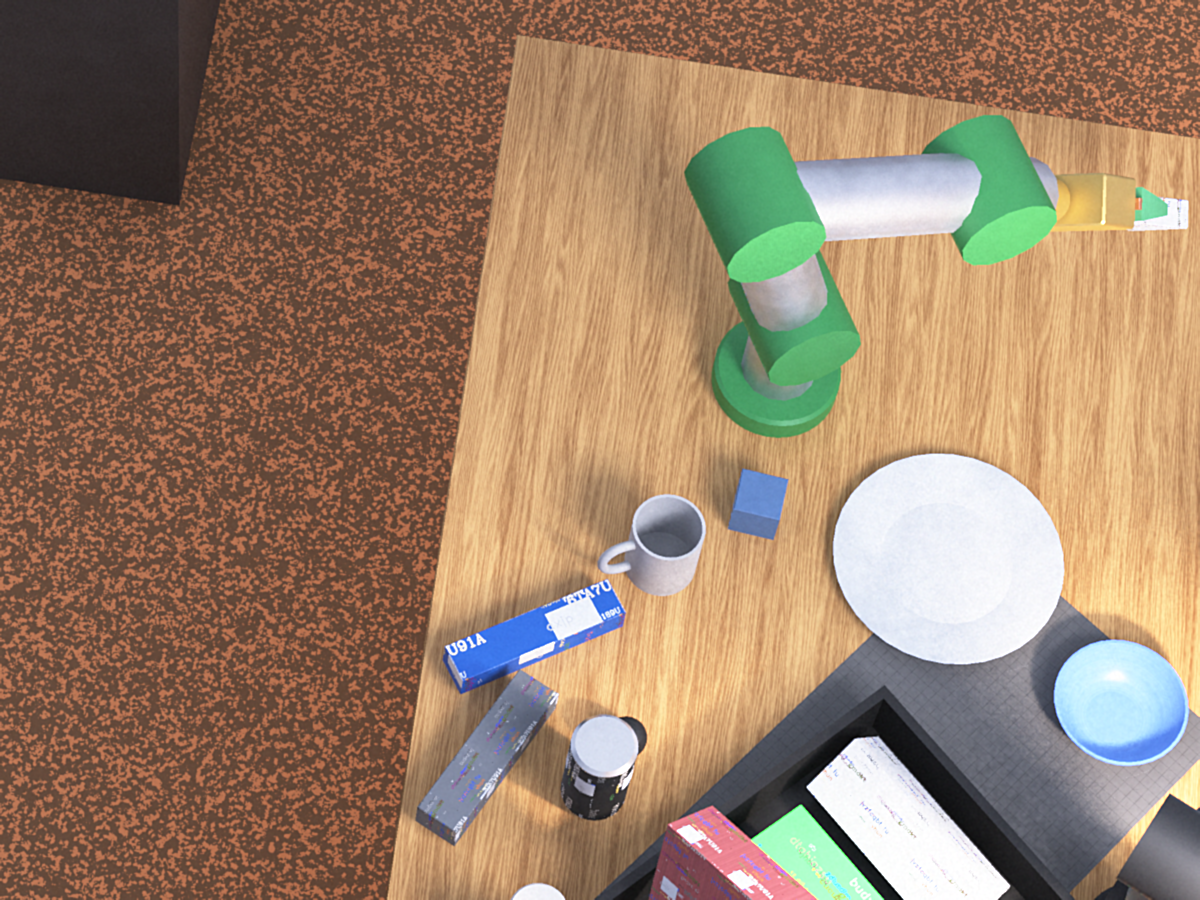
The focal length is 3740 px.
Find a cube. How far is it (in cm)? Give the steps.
Pixel: (758, 504)
Opposite edges: (751, 534), (765, 474)
Apparent span = √((765 - 751)² + (534 - 474)²) = 62 px
Actual span ≈ 6.5 cm
Distance = focal length × actual span / apparent span = 3740 × 6.5 / 62 = 392.1 cm
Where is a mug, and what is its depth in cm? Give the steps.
Pixel: (660, 546)
Opposite edges: (637, 586), (679, 497)
Apparent span = √((679 - 637)² + (586 - 497)²) = 98 px
Actual span ≈ 10.1 cm
Distance = focal length × actual span / apparent span = 3740 × 10.1 / 98 = 385.4 cm
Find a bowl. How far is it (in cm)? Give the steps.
Pixel: (1121, 702)
Opposite edges: (1055, 703), (1187, 703)
Apparent span = 1187 - 1055 = 132 px
Actual span ≈ 13.4 cm
Distance = focal length × actual span / apparent span = 3740 × 13.4 / 132 = 379.7 cm
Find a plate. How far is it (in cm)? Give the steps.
Pixel: (948, 558)
Opposite edges: (839, 517), (1057, 599)
Apparent span = √((1057 - 839)² + (599 - 517)²) = 233 px
Actual span ≈ 24.1 cm
Distance = focal length × actual span / apparent span = 3740 × 24.1 / 233 = 386.8 cm
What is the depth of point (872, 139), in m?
4.134
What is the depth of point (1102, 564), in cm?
391.9
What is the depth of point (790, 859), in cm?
361.4
